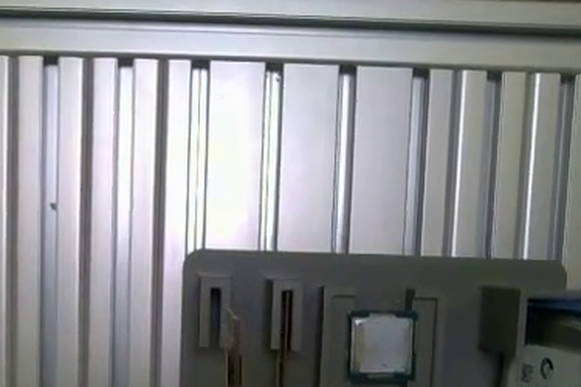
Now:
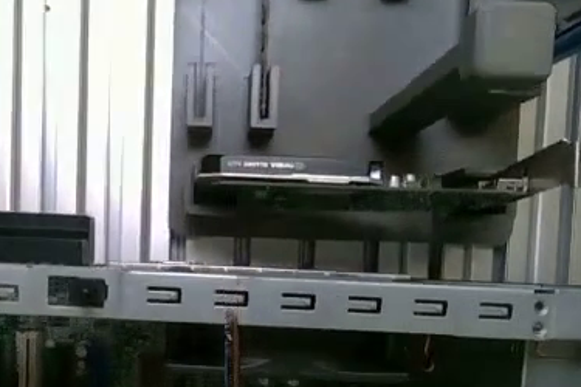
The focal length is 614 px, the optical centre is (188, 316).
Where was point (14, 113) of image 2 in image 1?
out of view
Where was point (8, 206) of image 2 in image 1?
out of view
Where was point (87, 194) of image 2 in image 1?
out of view
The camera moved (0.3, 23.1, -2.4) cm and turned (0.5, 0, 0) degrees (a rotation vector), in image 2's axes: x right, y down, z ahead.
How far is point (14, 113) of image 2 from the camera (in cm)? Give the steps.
Match in image 1: out of view, so can't triangulate
Depth by eye ~ 36.4 cm
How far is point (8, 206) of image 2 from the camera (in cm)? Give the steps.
Match in image 1: out of view, so can't triangulate
Depth by eye ~ 36.7 cm
